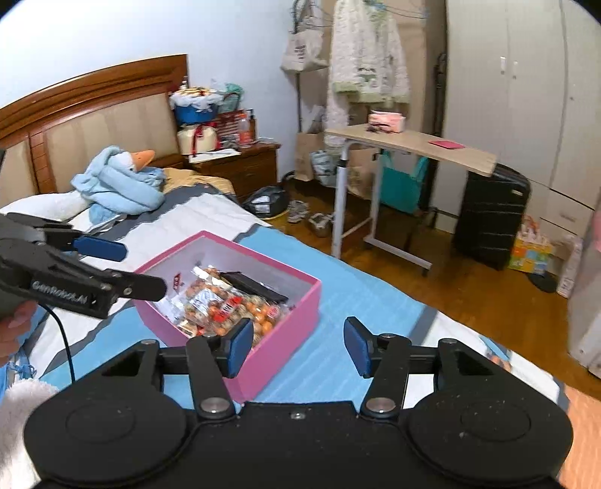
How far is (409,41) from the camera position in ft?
3.863

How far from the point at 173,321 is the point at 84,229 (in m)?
0.598

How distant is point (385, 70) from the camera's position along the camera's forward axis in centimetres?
122.2

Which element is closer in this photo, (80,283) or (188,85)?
(80,283)

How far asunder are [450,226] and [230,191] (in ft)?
4.361

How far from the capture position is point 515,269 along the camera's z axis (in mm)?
1268

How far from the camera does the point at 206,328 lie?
38.5cm

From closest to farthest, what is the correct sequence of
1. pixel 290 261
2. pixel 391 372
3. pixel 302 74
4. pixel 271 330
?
1. pixel 391 372
2. pixel 271 330
3. pixel 290 261
4. pixel 302 74

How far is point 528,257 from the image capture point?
3.927 feet

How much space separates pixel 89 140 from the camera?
88.0cm

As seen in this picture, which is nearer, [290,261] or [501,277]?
[290,261]

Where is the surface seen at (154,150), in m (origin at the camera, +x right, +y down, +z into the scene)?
(-0.666, -0.521, 1.112)

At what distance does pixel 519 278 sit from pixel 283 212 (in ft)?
4.526

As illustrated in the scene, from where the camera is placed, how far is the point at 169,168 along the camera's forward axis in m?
1.146

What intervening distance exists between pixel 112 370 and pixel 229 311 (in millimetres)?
340

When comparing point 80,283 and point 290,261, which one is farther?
point 290,261

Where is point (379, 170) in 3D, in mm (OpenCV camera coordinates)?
(393, -434, 1233)

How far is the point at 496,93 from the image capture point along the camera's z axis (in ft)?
3.247

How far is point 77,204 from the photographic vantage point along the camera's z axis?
78.0 cm

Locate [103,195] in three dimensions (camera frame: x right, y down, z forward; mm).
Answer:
(-681, -234, 791)

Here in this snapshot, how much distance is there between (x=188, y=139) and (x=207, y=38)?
646 millimetres

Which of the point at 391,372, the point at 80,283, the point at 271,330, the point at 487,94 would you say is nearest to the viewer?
the point at 391,372

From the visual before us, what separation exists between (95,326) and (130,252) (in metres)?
0.281
